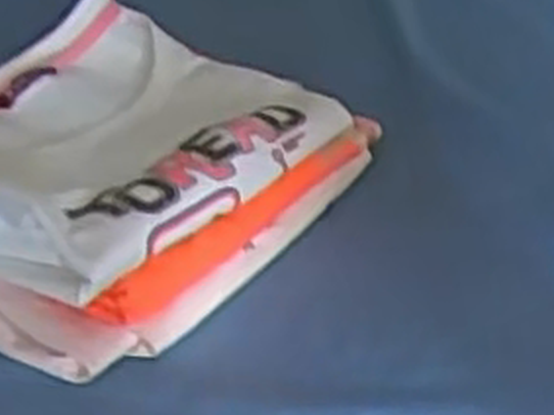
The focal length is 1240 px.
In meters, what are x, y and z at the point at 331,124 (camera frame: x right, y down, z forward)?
(0.031, -0.047, 0.712)

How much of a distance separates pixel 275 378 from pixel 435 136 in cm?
26.0

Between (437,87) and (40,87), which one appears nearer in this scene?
(40,87)

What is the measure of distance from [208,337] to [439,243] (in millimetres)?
159

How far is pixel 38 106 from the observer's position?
2.437 feet

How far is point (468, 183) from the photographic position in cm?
76.8

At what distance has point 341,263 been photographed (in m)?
0.692

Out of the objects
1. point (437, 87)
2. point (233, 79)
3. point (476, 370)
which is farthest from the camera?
point (437, 87)

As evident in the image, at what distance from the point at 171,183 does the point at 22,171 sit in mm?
93

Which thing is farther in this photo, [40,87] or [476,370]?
[40,87]

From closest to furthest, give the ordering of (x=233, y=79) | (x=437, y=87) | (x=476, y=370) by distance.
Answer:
(x=476, y=370)
(x=233, y=79)
(x=437, y=87)

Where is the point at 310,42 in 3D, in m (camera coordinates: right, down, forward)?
(0.033, -0.159, 1.217)

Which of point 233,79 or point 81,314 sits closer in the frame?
point 81,314

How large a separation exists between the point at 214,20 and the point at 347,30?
0.151 m

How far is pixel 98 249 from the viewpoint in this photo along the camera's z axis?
23.71 inches

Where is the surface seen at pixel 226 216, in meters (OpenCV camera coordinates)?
(-0.026, 0.005, 0.658)

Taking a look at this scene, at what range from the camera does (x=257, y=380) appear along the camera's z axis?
0.604 m

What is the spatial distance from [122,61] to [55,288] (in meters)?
0.208

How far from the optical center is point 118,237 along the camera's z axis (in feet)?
1.980

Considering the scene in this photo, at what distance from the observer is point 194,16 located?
1.279m

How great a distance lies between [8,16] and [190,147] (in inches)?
30.14

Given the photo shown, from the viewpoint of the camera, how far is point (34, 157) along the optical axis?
0.688 metres

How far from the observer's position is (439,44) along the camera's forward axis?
0.911 m
